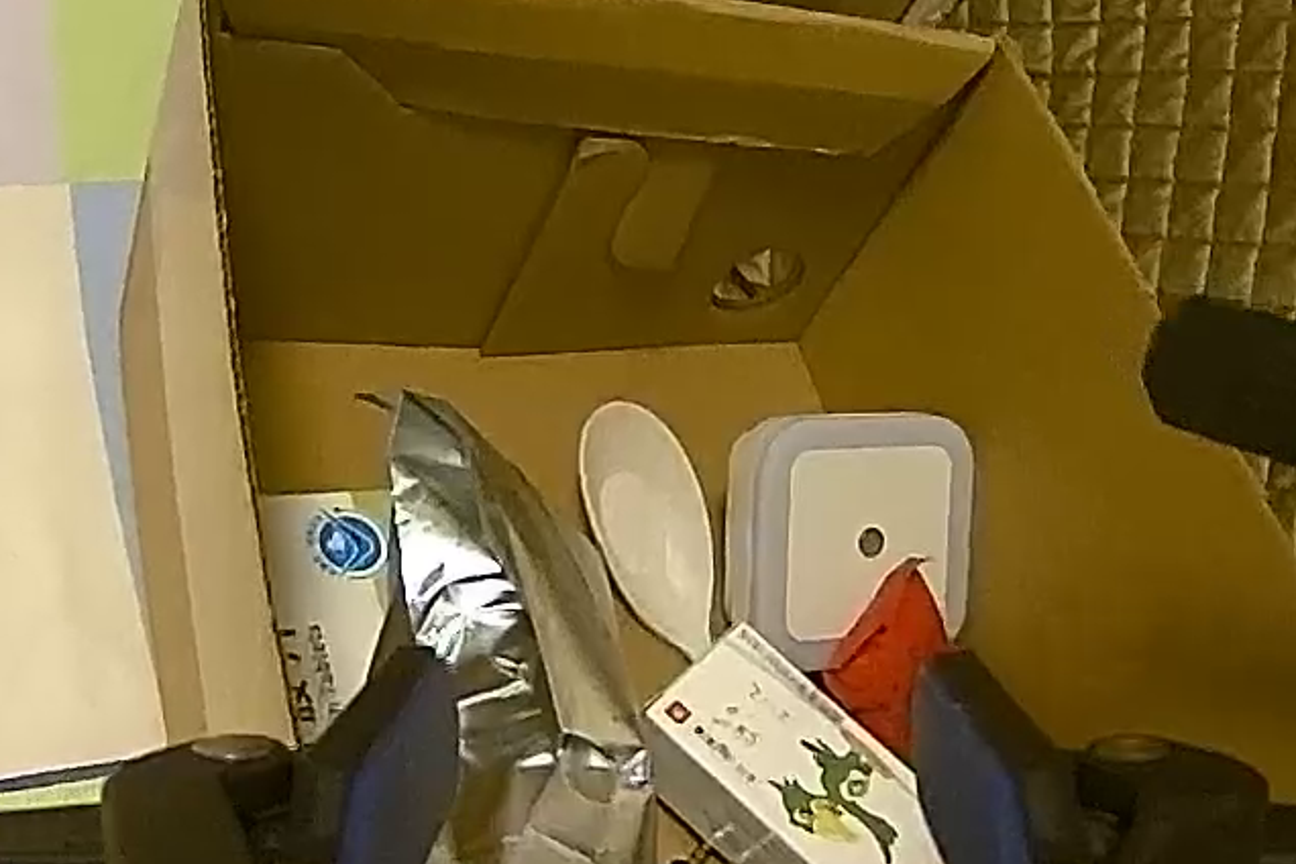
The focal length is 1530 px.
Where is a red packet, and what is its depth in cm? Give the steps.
Pixel: (875, 649)
Endpoints: (861, 724), (932, 591)
Size in pixels = sqrt((932 - 861)^2 + (724 - 591)^2) = 151 px
True size ≈ 3.7 cm
Distance from the camera = focal length * true size / size in pixels = 1530 * 3.7 / 151 = 37.5 cm
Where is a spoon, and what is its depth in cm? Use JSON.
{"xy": [646, 510], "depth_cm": 39.9}
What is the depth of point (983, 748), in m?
0.110
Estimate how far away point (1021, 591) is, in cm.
38.8
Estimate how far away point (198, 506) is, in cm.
25.9
